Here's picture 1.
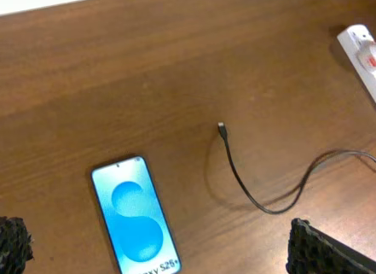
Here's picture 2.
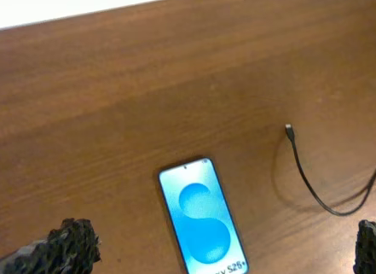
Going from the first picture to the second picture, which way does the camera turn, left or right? left
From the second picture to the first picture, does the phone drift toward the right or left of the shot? left
